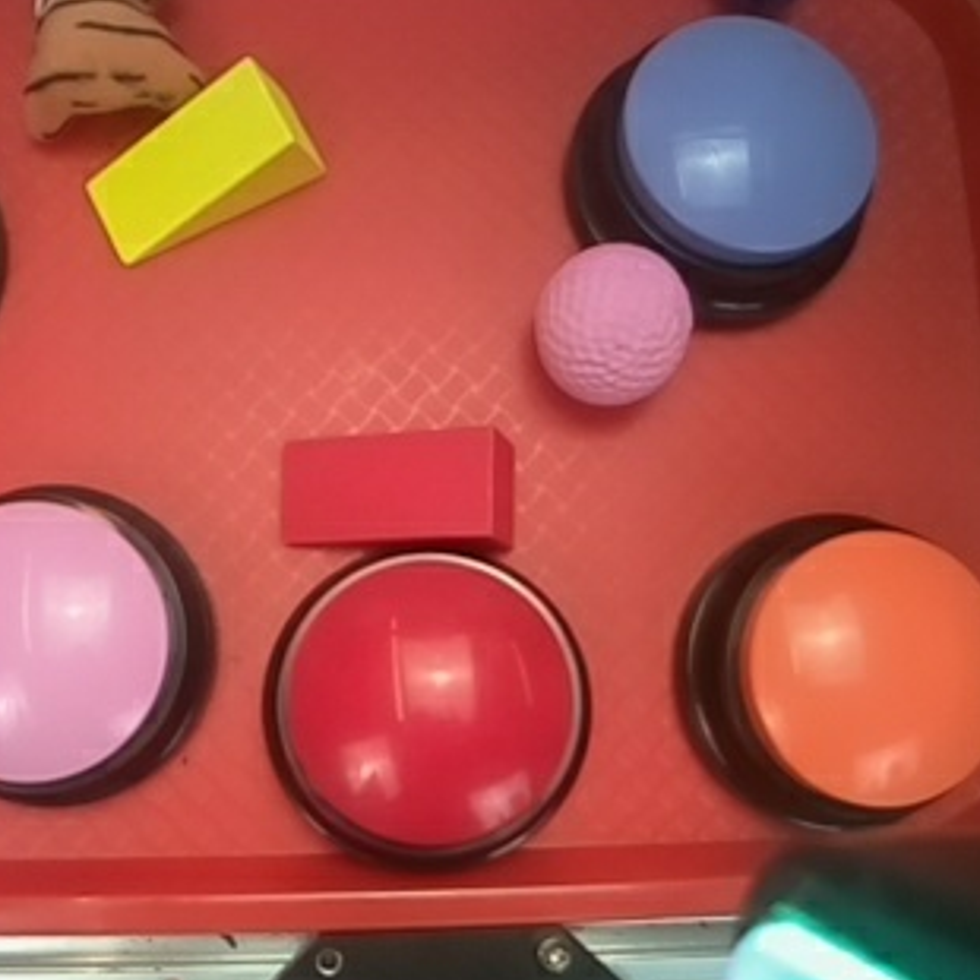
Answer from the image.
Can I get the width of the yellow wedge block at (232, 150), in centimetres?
3.3 centimetres.
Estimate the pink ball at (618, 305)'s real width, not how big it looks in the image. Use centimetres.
4.0 centimetres.
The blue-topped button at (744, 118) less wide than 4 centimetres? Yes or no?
No.
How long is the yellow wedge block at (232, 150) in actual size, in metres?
0.063 metres.
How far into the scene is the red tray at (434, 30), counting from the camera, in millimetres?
310 millimetres.
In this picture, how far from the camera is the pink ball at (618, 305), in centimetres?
26.9 centimetres.
